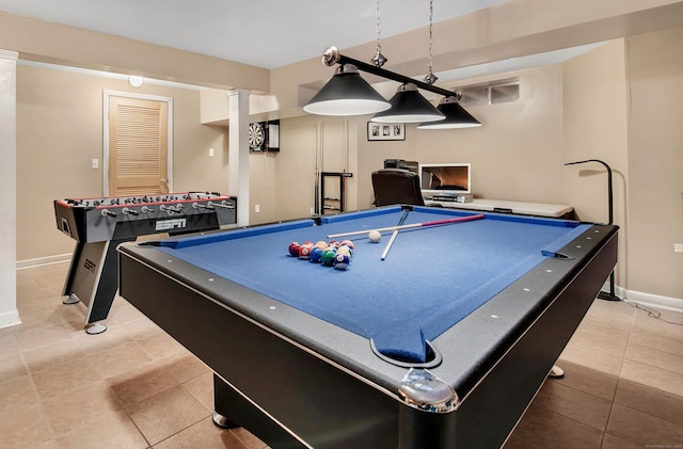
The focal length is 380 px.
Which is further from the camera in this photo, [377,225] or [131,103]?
[131,103]

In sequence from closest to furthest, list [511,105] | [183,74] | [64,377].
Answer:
[64,377], [183,74], [511,105]

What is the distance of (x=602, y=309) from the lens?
317 centimetres

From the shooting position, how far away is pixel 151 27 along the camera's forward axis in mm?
3115

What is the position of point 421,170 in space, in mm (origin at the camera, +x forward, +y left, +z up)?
(4977, -1047, 717)

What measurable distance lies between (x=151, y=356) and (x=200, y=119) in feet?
14.0

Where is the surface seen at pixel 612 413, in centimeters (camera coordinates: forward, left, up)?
(181, -130, -91)

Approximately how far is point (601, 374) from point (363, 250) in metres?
1.65

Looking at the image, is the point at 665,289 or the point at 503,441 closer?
the point at 503,441

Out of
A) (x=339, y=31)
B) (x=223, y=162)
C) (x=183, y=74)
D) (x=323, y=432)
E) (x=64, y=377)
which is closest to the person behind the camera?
(x=323, y=432)

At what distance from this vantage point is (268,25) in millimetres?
3041

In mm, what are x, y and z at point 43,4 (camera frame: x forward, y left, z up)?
(2666, 2105, 1551)

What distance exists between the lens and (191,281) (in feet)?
3.60

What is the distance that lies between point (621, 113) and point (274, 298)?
12.1 feet

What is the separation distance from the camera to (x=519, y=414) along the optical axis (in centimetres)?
86

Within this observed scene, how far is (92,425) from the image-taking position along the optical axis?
67.4 inches

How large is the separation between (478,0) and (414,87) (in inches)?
32.0

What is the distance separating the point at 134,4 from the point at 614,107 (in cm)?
400

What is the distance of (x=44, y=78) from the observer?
14.3ft

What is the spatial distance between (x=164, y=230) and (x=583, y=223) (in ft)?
9.76

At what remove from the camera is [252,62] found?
417 centimetres

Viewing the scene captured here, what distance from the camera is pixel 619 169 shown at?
3.39 metres

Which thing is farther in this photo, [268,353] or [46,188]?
[46,188]
